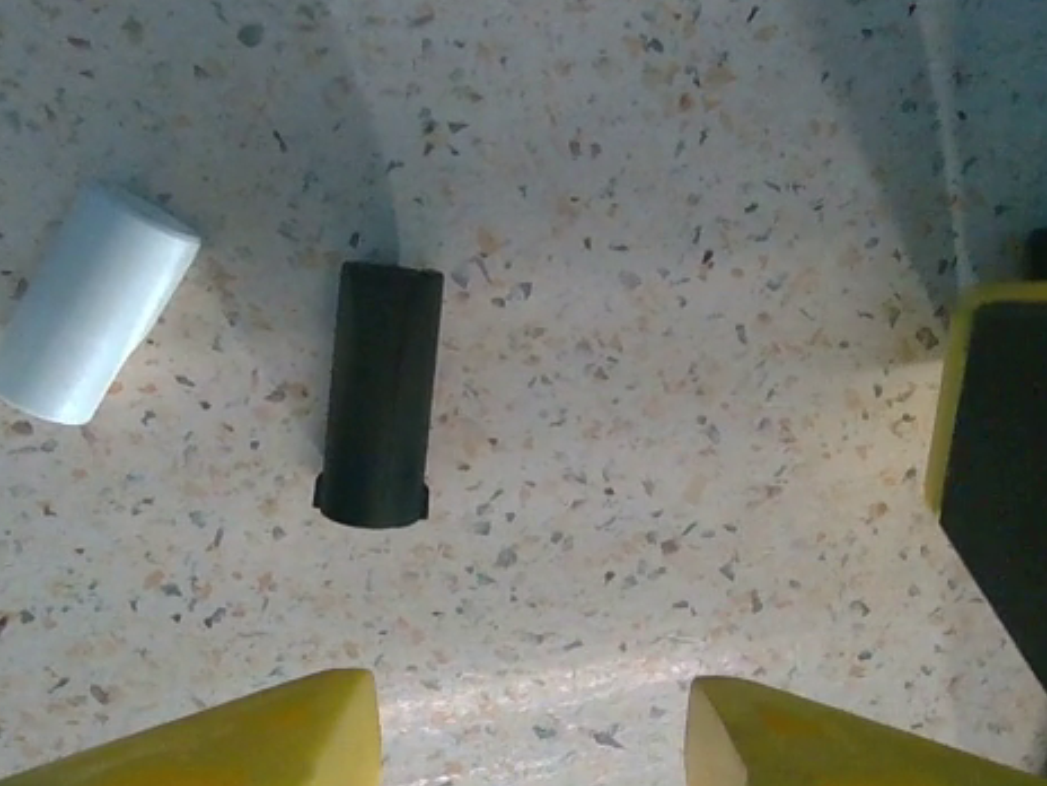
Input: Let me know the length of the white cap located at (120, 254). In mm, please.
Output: Roughly 32 millimetres
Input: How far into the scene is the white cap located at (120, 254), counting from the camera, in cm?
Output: Roughly 11.3 centimetres
